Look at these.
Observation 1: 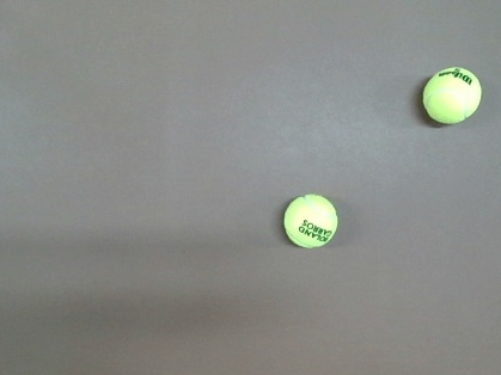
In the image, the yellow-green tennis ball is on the right.
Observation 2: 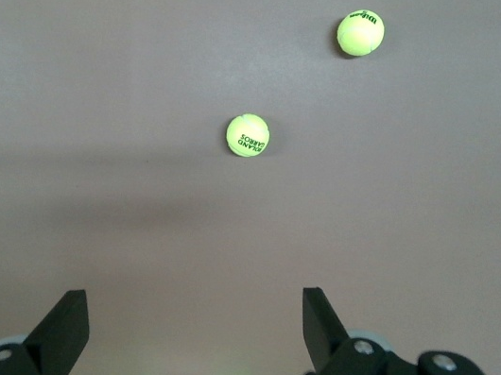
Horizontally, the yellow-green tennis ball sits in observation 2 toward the right.
